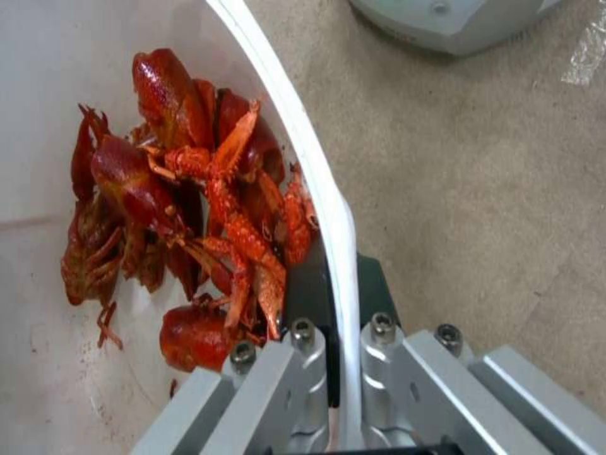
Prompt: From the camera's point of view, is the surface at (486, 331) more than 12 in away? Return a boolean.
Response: true

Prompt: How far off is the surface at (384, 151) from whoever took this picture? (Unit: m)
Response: 0.753 m

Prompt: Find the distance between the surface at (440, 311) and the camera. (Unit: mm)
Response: 689 mm

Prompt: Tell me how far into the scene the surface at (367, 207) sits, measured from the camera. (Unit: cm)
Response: 76.2 cm

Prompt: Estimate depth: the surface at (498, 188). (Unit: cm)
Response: 65.1 cm

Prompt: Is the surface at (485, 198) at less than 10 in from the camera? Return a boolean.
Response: false

